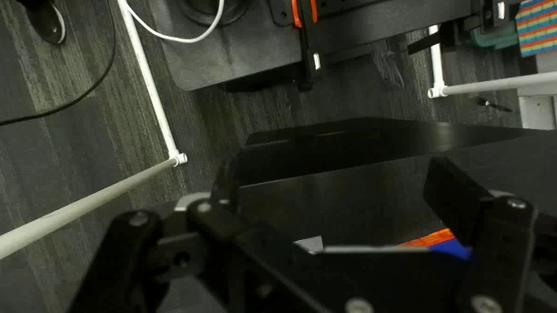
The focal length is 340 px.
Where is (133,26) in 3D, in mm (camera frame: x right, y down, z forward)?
(-544, -490, 1272)

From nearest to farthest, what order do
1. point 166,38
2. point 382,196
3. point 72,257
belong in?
point 166,38 < point 382,196 < point 72,257

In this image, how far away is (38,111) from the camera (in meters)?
1.36

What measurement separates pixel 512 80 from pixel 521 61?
0.51 meters

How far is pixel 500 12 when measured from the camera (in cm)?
39.1

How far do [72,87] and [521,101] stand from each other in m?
1.84

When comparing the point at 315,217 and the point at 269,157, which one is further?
the point at 269,157

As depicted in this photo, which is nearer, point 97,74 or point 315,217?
point 315,217

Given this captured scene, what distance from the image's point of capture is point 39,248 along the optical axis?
1.48 m

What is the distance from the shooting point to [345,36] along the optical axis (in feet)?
1.38

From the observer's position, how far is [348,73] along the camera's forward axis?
1.39m

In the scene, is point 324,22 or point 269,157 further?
point 269,157

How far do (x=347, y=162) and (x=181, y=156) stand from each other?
1.02m

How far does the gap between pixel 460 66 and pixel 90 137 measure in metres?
1.54

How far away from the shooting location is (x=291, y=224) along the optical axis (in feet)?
1.58

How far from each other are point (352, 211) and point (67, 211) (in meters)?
0.57

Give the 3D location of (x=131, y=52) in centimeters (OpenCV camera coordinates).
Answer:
(-58.8, -41.6, 134.9)

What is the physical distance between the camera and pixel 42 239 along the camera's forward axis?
1.47 meters

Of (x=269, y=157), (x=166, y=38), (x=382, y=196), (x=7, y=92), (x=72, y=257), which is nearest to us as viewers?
(x=166, y=38)

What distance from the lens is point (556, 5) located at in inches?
39.28

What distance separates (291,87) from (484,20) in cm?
101.8

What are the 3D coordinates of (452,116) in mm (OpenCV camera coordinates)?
(740, -169, 1434)

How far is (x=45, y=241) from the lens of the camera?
4.826ft
